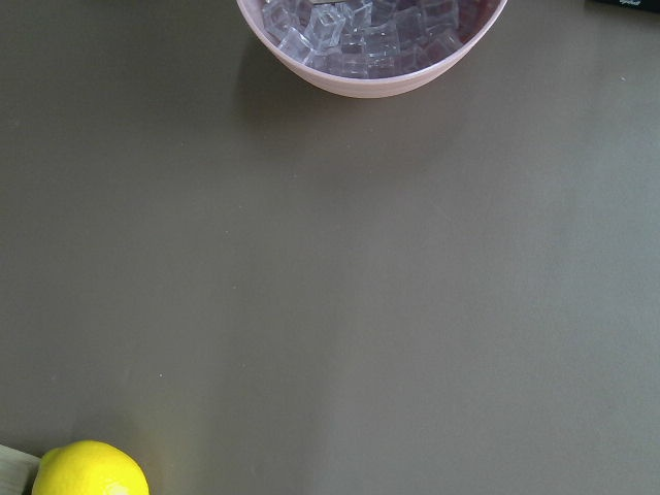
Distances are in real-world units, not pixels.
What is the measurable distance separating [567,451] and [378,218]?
0.23 m

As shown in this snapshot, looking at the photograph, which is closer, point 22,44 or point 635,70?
point 635,70

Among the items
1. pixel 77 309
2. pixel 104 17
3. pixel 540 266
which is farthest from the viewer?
pixel 104 17

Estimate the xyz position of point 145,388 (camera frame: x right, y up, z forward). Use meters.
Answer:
(-0.155, -0.119, 0.399)

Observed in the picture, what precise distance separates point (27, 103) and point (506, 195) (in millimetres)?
434

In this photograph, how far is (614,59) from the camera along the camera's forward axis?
400 millimetres

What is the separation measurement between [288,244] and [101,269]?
6.46 inches

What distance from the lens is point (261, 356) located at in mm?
395

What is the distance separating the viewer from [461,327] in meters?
0.39

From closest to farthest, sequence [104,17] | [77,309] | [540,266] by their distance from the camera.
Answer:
1. [540,266]
2. [77,309]
3. [104,17]

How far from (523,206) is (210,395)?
0.987 ft

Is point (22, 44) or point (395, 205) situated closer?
point (395, 205)

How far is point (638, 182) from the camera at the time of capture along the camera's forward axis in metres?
0.39

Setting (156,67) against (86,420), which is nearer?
(86,420)

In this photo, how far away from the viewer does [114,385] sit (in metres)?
0.40

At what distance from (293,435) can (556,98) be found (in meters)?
0.35

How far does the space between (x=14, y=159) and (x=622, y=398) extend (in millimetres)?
553

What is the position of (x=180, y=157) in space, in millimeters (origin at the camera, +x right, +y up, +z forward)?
(-132, 78, 418)

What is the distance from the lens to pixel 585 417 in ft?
1.22

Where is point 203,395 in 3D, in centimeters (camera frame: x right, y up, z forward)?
(-10.6, -12.4, 39.5)

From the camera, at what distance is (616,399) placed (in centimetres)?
37.0

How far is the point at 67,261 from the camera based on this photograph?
16.37 inches

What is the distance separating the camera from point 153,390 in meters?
0.40
